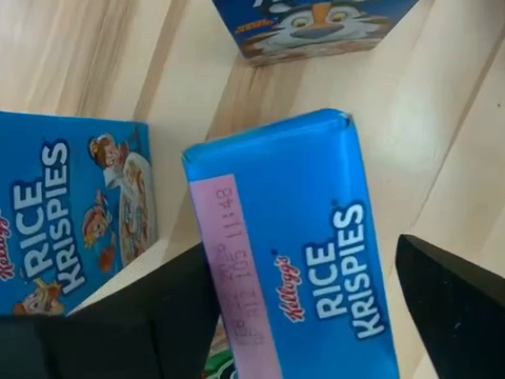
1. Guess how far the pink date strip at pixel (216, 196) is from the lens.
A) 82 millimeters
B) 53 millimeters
A)
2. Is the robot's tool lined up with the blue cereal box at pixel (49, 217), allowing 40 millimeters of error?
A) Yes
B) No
B)
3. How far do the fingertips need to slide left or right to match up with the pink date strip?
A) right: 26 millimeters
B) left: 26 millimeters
B)
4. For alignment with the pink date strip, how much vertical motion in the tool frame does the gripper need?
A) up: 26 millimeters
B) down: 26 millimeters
A)
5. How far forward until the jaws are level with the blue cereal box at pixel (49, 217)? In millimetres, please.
9 millimeters
